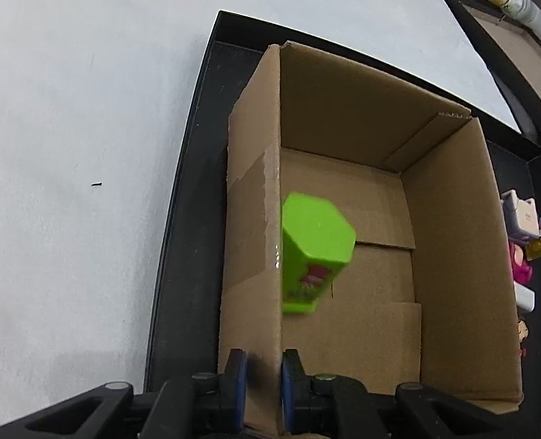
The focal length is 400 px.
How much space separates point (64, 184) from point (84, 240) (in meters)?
0.043

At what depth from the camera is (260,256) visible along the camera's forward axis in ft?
0.538

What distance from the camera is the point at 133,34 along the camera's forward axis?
0.310 meters

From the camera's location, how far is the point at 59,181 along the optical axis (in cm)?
23.7

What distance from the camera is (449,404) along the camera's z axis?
8.0cm

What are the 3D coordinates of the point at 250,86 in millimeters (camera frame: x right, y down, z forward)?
(-11, -77, 220)

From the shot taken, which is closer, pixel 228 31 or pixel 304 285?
pixel 304 285

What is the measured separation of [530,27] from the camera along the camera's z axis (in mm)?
775

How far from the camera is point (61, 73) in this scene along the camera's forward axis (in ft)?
0.890

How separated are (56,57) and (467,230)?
0.341 metres

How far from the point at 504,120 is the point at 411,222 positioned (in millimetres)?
307

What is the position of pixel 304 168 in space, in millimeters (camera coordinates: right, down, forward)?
(24, -36, 282)

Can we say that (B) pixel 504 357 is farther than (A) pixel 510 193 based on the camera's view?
No

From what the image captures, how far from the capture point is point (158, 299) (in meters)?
0.215

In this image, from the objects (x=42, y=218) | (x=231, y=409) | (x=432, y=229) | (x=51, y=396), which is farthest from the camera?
(x=432, y=229)

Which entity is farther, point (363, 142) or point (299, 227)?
point (363, 142)

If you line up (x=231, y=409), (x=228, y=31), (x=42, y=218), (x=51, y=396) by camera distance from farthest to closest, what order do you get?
1. (x=228, y=31)
2. (x=42, y=218)
3. (x=51, y=396)
4. (x=231, y=409)

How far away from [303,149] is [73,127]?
169mm

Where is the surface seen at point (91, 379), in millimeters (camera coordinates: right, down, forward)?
(-103, 90, 197)

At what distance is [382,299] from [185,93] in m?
0.217

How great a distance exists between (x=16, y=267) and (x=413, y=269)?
0.276m

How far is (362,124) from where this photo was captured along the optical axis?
263 millimetres

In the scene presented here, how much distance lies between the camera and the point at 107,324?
0.213m
